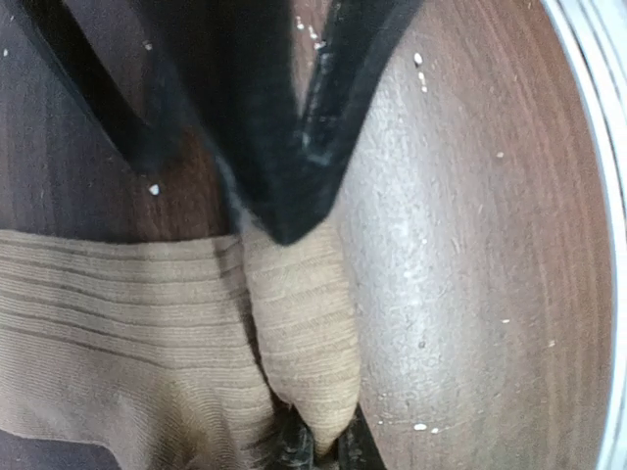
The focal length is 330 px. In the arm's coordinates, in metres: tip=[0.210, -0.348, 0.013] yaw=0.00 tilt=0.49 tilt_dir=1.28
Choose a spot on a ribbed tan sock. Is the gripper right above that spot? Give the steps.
Ribbed tan sock: pixel (129, 345)
Going straight down, the gripper lands at: (325, 415)
Error right in the picture ≈ -0.061 m
Error up in the picture ≈ 0.022 m
Picture right, in the arm's axes = (cos(yaw), sin(yaw)) = (cos(0.00), sin(0.00)) = (1.000, 0.000)
Picture up, in the arm's axes = (-sin(yaw), cos(yaw)) = (0.000, 1.000)
Move = error right * picture right + error up * picture up = -0.061 * (1.000, 0.000) + 0.022 * (0.000, 1.000) = (-0.061, 0.022) m
New position = tip + move = (0.210, -0.348) + (-0.061, 0.022) = (0.149, -0.326) m
Length of the move = sqrt((-0.061)^2 + 0.022^2) = 0.065 m
Lined up (within 0.02 m)? 0.065 >= 0.02, so no
